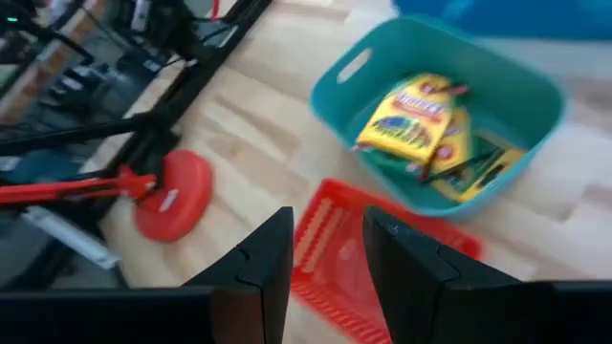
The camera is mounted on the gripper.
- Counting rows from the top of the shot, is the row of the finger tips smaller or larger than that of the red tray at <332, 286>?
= smaller
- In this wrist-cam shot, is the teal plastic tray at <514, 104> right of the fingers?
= yes
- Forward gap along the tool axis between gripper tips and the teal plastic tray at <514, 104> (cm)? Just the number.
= 19.3
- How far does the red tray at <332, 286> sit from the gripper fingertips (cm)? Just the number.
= 23.8
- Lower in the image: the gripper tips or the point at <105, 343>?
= the point at <105, 343>
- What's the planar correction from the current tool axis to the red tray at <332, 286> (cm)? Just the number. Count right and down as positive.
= (1.8, 17.0)
